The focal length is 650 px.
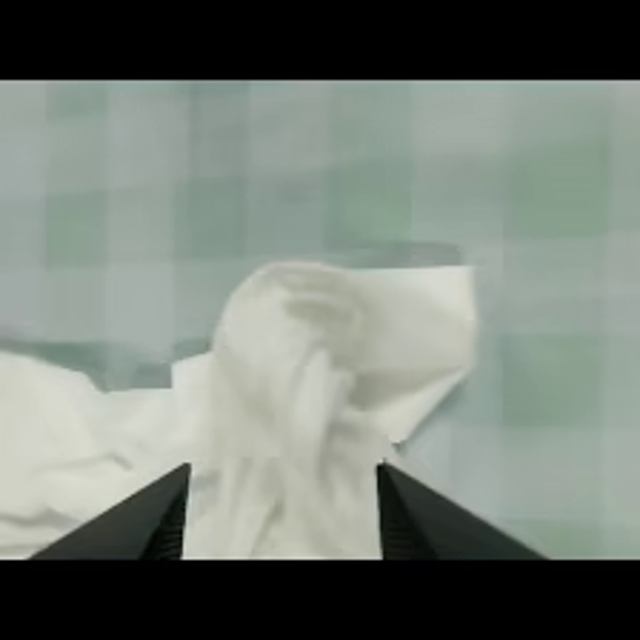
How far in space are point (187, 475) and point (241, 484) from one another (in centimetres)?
13.1

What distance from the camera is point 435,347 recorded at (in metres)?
0.288

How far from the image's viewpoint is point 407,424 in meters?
0.291

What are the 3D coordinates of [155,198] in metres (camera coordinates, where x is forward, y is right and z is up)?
(0.339, -0.063, 0.082)

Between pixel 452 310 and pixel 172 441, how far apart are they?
149 mm

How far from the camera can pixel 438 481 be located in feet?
0.936

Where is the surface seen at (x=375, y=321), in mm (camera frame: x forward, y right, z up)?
(296, 44, 16)

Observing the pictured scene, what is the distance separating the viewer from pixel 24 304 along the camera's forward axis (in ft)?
1.198

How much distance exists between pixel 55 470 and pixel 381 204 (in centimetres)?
21.7

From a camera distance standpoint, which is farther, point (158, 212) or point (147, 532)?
point (158, 212)

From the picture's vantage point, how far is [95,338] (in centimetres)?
34.8

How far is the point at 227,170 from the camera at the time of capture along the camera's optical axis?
32.6cm

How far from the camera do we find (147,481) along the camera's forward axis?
1.085ft

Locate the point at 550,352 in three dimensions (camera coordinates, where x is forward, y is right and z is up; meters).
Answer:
(0.271, 0.113, 0.001)

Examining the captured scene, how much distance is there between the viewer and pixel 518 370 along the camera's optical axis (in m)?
0.275

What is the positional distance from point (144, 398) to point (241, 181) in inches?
4.72

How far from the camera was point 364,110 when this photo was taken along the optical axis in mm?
304

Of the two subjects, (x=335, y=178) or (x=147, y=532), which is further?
(x=335, y=178)

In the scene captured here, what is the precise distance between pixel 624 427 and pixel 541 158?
0.115 m

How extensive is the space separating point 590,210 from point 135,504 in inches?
8.47
